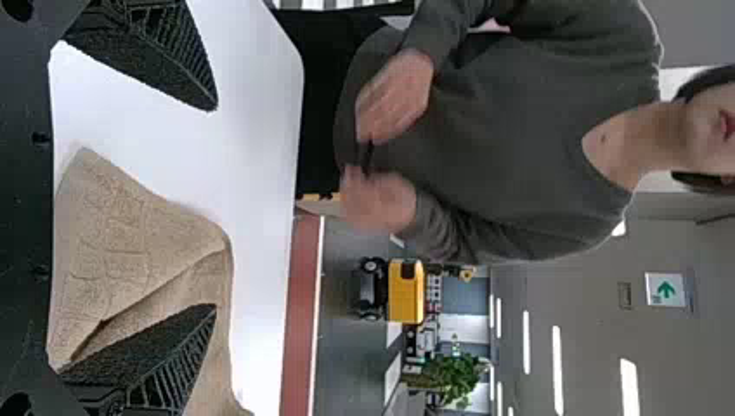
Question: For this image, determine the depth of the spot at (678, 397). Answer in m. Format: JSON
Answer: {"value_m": 2.73}

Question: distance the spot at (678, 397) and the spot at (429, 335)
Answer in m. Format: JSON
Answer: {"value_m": 7.07}

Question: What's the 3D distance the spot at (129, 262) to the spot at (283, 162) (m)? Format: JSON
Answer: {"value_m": 0.31}

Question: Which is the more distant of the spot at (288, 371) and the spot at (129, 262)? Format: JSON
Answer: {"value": "spot at (288, 371)"}

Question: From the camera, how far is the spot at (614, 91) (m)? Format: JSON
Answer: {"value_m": 0.68}

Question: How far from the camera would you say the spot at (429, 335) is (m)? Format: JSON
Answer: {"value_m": 9.51}

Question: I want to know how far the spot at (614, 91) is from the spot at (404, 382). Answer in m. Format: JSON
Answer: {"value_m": 8.55}

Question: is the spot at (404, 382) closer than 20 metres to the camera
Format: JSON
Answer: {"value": true}

